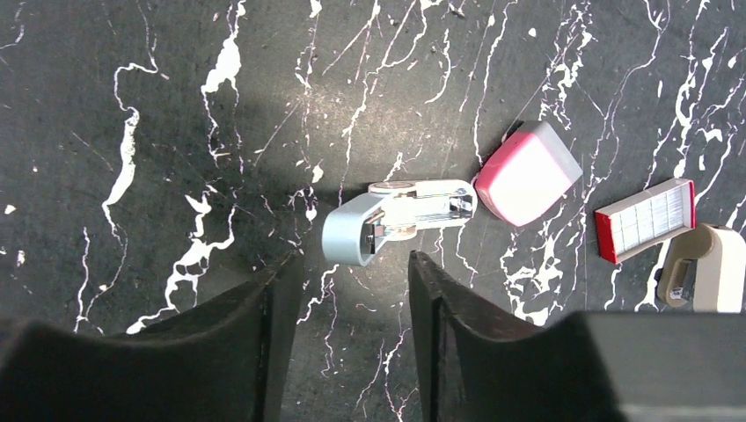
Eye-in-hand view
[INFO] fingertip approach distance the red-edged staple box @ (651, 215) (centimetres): 8.1
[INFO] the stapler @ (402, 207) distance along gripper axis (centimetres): 4.8
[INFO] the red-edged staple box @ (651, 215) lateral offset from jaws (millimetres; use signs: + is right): 200
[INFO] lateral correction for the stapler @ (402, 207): right
